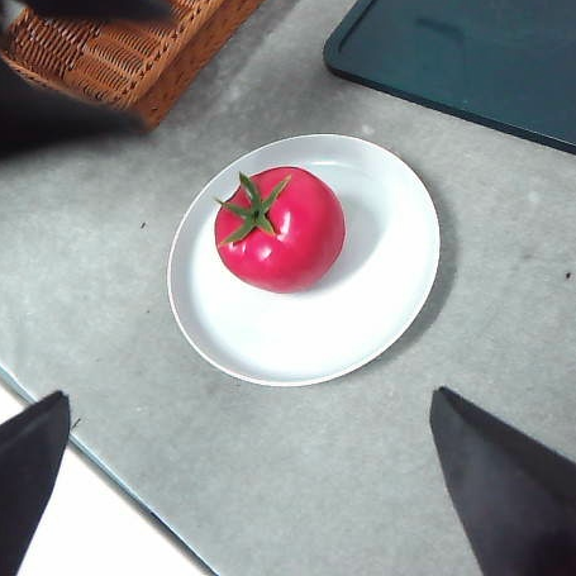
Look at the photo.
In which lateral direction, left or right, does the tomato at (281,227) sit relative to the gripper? Right
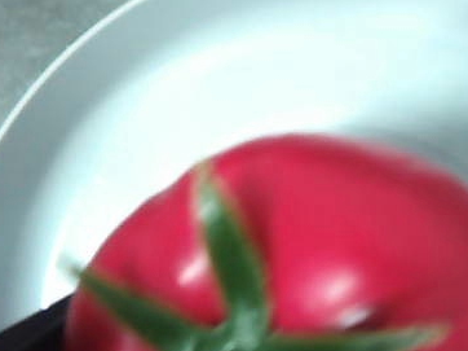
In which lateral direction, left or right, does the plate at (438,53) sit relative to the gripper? Right
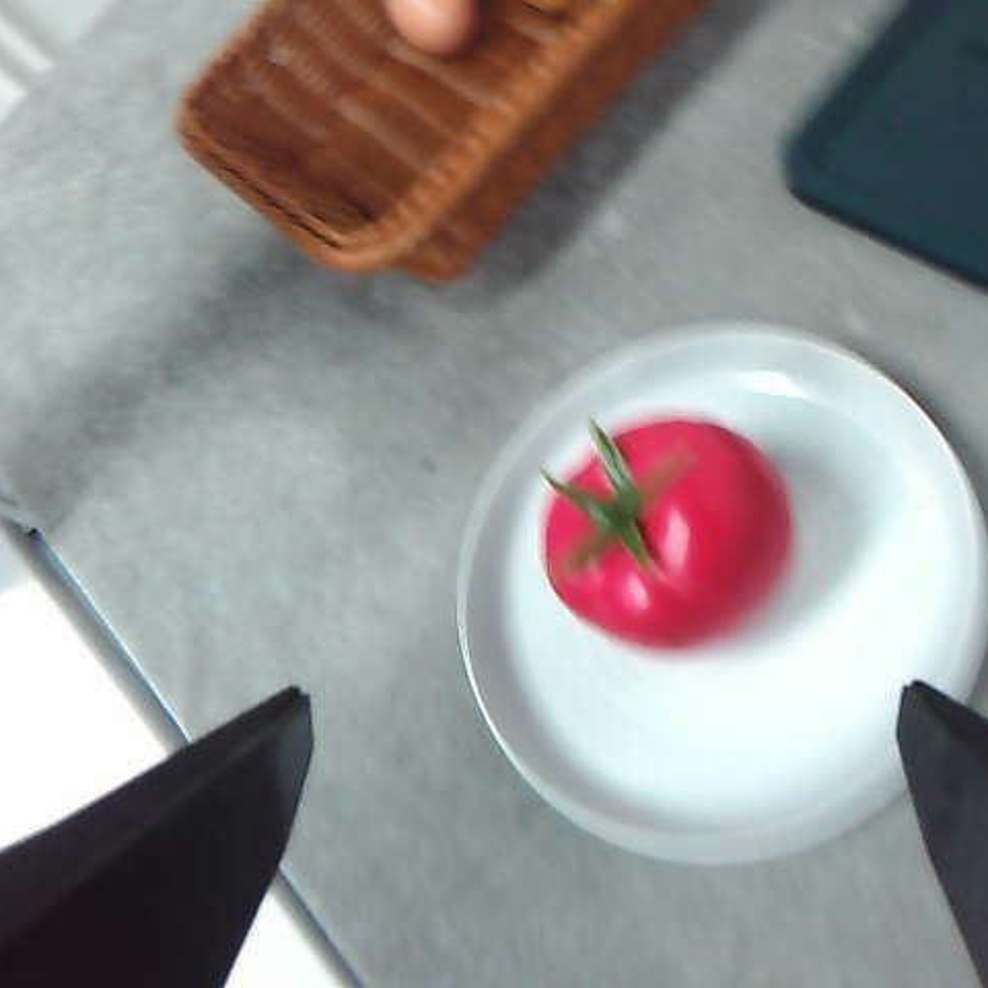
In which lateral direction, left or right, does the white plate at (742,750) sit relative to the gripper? Right
